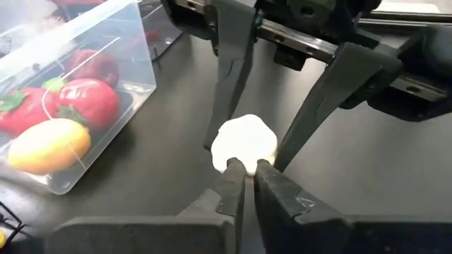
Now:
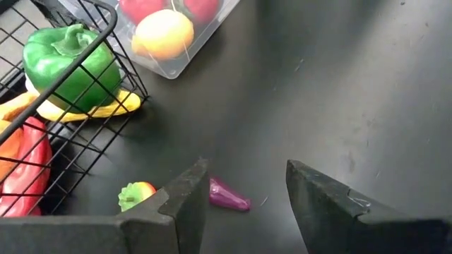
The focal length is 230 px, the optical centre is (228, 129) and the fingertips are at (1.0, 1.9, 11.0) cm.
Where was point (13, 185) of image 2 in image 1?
out of view
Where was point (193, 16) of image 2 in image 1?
[88, 120]
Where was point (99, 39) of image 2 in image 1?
out of view
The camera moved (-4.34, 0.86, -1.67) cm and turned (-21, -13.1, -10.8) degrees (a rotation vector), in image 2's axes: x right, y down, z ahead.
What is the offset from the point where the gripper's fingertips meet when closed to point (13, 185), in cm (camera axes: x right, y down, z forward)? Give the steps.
In image 1: out of view, so can't triangulate
Depth by eye ≈ 22.9 cm
Right of the camera ≈ -21.7 cm
Down from the camera ≈ 5.7 cm
From the fingertips = (right, down, depth) − fingertips = (-21.7, 5.7, 22.9) − (1.0, 1.9, 11.0) = (-22.7, 3.8, 11.9) cm
Between the fingers? no
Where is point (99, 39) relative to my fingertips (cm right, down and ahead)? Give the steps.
In image 1: out of view, so can't triangulate
Depth by eye ≈ 17.4 cm
Right of the camera ≈ -9.9 cm
Down from the camera ≈ -6.9 cm
From the fingertips = (right, down, depth) − fingertips = (-9.9, -6.9, 17.4) − (1.0, 1.9, 11.0) = (-10.9, -8.8, 6.4) cm
Between the fingers? no
